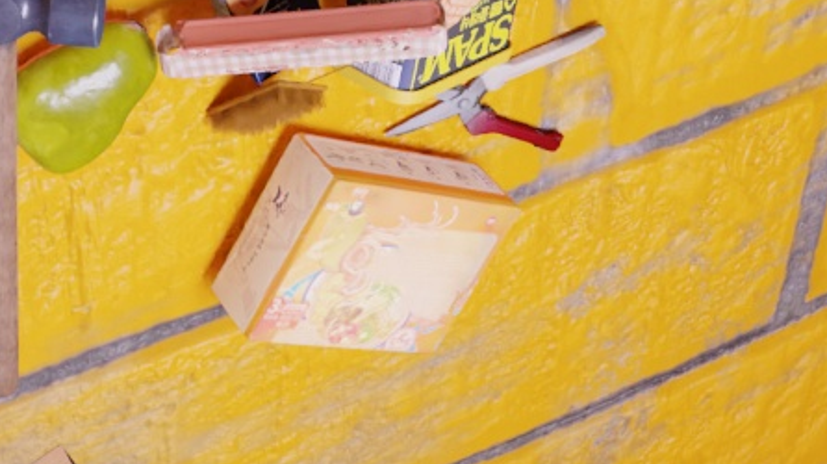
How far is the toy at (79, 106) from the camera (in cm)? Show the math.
Opposite edges: (140, 24), (27, 155)
Physical span across the view ≈ 11.0 cm
Span in pixels = √((140 − 27)² + (155 − 24)²) = 173 px
Focal length ≈ 1700 px
Depth = focal length × physical span / span in pixels = 1700 × 11.0 / 173 = 108.1 cm
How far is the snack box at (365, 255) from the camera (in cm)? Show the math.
Opposite edges: (228, 247), (497, 245)
Physical span across the view ≈ 20.2 cm
Span in pixels = √((497 − 228)² + (247 − 245)²) = 269 px
Depth = focal length × physical span / span in pixels = 1700 × 20.2 / 269 = 127.7 cm
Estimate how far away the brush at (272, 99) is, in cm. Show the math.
Opposite edges: (211, 128), (317, 83)
Physical span across the view ≈ 7.8 cm
Span in pixels = √((317 − 211)² + (128 − 83)²) = 115 px
Depth = focal length × physical span / span in pixels = 1700 × 7.8 / 115 = 115.3 cm
